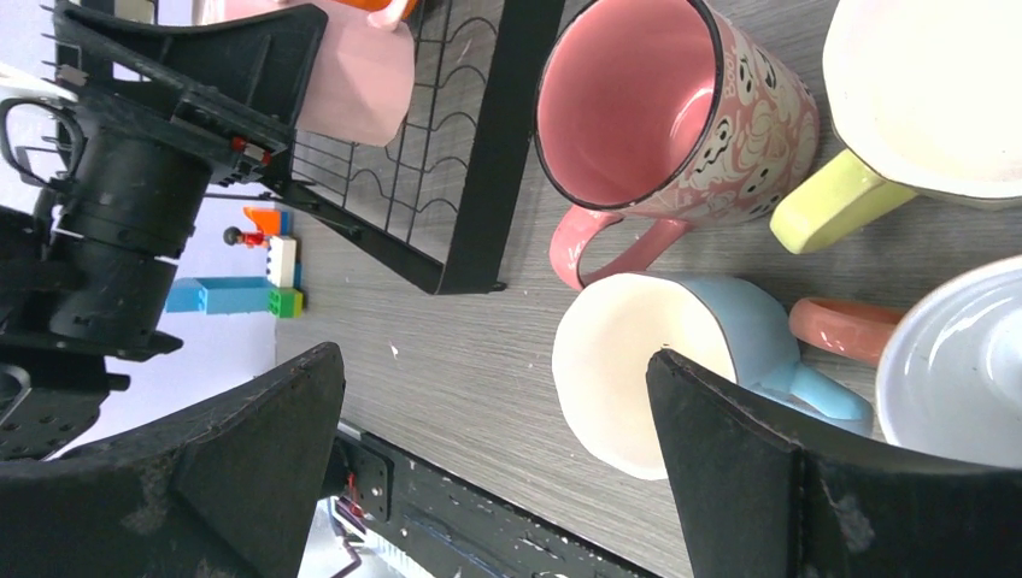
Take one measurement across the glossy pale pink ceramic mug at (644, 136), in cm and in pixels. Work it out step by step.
Real size ~ 13.2 cm
Edges: (539, 150), (817, 115)
Size in pixels = sqrt((817 - 539)**2 + (150 - 115)**2) = 280 px
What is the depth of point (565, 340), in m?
0.233
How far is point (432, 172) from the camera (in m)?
0.452
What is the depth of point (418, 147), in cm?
46.1
